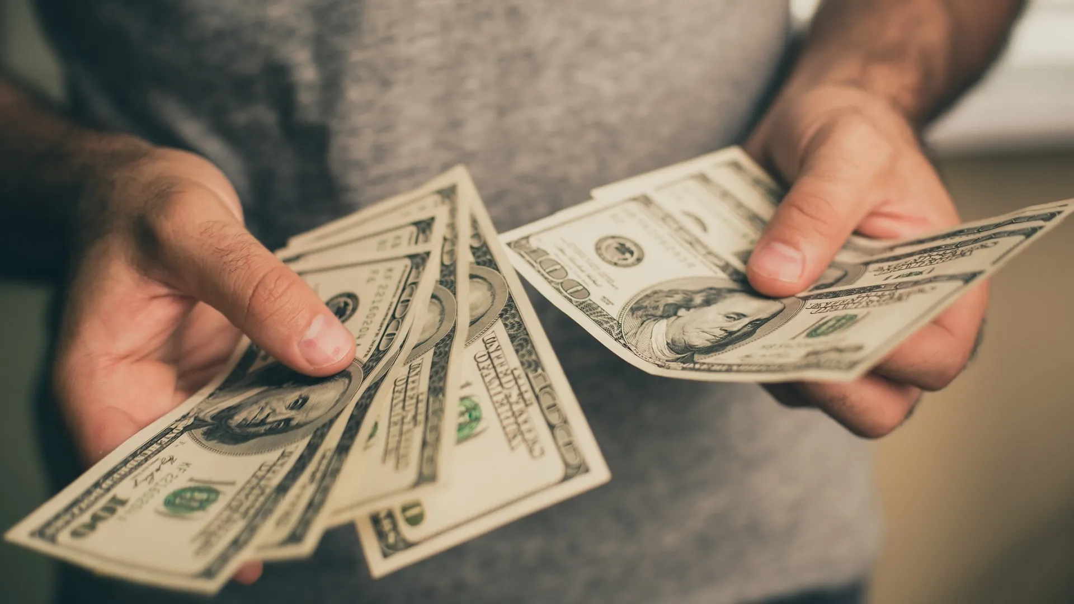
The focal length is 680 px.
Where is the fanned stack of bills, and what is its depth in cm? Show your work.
Location: (350, 420)
Endpoints: (62, 558), (535, 321)
Size in the image = √((535 - 62)² + (558 - 321)²) = 529 px
Actual size ≈ 13.6 cm
Distance from the camera = focal length · actual size / size in the image = 680 · 13.6 / 529 = 17.5 cm
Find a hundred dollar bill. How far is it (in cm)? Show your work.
Location: (712, 305)
Endpoints: (519, 271), (1060, 219)
Size in the image = √((1060 - 519)² + (271 - 219)²) = 543 px
Actual size ≈ 15.4 cm
Distance from the camera = focal length · actual size / size in the image = 680 · 15.4 / 543 = 19.3 cm
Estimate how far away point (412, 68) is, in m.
0.218
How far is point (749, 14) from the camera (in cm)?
23.8
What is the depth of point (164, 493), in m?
0.167
